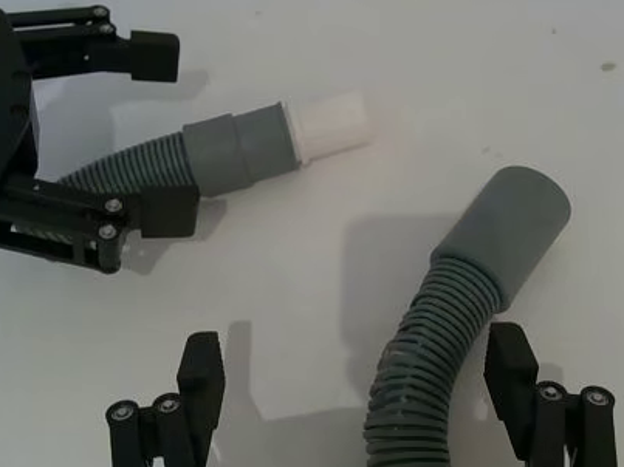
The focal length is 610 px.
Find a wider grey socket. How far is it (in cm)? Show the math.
Pixel: (510, 223)
Endpoints: (471, 204), (542, 257)
Span in the image = sqrt((542 - 471)^2 + (257 - 204)^2) = 89 px
Physical span: about 2.5 cm
Depth = focal length * physical span / span in the image = 610 * 2.5 / 89 = 17.1 cm
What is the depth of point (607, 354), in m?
0.168
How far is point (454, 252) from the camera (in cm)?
16.5
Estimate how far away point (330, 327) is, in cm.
18.7
